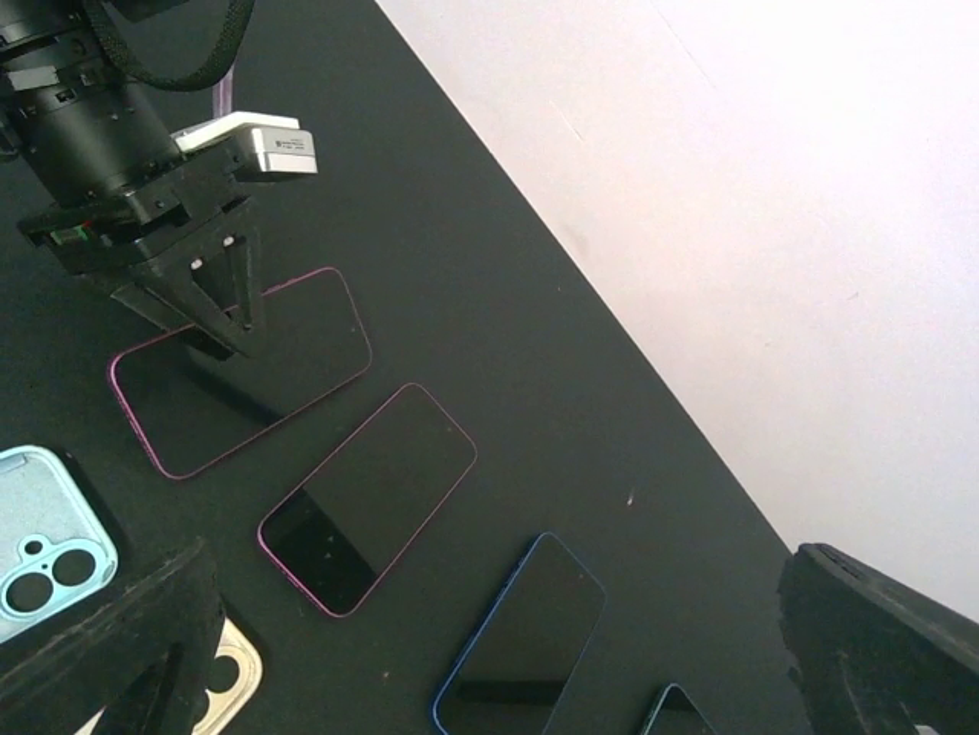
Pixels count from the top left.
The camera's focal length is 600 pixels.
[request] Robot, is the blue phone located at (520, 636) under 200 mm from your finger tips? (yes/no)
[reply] no
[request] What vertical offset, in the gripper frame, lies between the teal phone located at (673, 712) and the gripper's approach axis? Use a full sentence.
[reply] In gripper coordinates, the vertical delta from the gripper's pointing axis to the teal phone located at (673, 712) is 335 mm down.
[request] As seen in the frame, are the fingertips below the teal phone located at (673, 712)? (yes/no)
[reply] No.
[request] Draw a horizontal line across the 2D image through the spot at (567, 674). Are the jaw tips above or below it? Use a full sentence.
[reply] The jaw tips appear above the spot at (567, 674) in the 2D image.
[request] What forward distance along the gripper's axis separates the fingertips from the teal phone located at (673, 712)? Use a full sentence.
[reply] The teal phone located at (673, 712) lies ahead of the gripper tips, along the gripper axis, by 206 mm.
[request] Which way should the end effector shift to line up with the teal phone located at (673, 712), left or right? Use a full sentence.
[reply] Measured against the claw, the teal phone located at (673, 712) lies right.
